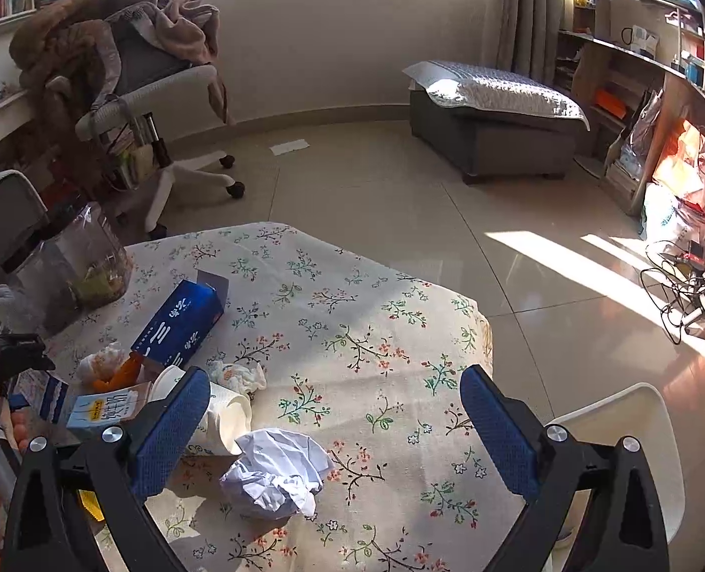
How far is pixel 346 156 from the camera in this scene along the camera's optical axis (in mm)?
1186

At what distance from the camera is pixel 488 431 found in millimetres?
85

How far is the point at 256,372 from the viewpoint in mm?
261

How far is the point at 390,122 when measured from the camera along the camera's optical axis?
145.9 cm

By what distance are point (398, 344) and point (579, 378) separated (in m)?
0.502

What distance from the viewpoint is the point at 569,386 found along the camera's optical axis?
491 mm

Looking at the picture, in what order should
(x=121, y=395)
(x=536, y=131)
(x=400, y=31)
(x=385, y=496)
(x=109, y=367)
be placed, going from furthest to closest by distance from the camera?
(x=400, y=31) > (x=536, y=131) > (x=109, y=367) > (x=121, y=395) > (x=385, y=496)

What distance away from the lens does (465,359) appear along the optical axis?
0.882 ft

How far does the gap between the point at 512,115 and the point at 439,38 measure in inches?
32.34

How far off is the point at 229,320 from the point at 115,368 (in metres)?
0.150

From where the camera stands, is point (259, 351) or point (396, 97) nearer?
point (259, 351)

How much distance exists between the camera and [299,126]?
4.926ft

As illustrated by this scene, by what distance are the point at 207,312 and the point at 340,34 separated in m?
1.546

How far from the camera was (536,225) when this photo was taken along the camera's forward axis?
836mm

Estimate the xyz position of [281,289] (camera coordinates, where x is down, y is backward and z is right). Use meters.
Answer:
(0.004, -0.362, -0.085)

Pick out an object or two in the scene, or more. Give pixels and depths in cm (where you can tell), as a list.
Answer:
- crumpled tissue (242, 375): 25.4 cm
- long blue box (182, 323): 27.7 cm
- white chair (655, 451)
- office chair (150, 91): 58.3 cm
- small carton (102, 410): 20.8 cm
- paper cup (222, 418): 19.7 cm

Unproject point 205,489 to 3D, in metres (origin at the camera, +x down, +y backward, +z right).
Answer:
(0.178, -0.202, -0.125)

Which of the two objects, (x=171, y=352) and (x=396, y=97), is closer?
(x=171, y=352)
